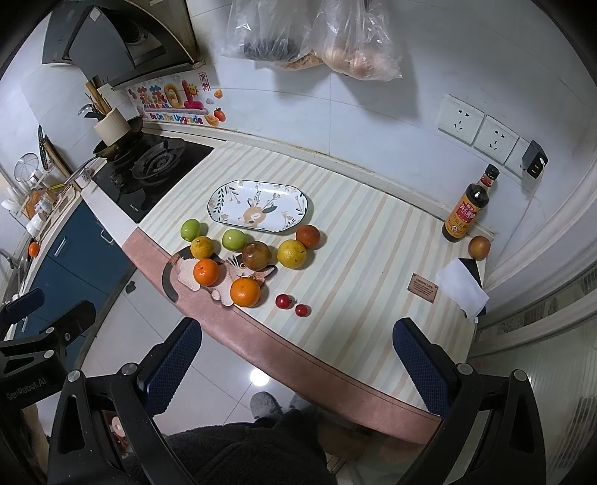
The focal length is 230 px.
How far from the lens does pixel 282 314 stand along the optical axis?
0.469 metres

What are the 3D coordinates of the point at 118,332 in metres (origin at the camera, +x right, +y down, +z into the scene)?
(-1.256, 0.555, 1.201)

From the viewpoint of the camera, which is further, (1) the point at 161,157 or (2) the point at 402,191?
(1) the point at 161,157

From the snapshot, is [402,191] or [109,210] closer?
[402,191]

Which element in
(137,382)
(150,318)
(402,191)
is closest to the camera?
(137,382)

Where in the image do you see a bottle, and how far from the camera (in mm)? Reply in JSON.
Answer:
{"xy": [466, 207], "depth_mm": 419}

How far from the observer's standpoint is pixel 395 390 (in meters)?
0.373

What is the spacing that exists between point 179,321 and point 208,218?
949 mm

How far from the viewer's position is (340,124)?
523mm

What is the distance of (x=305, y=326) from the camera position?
17.88 inches

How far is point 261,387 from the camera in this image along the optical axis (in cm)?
105.6

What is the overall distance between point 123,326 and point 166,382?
1.696m

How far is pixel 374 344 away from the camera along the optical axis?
1.396 ft

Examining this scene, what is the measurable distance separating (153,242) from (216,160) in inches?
14.11

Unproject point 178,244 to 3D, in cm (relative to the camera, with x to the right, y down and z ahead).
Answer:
(-32.2, -2.6, 57.3)

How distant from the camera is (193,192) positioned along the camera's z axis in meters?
0.666

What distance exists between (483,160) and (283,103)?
540 millimetres

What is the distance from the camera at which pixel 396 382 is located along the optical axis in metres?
0.380
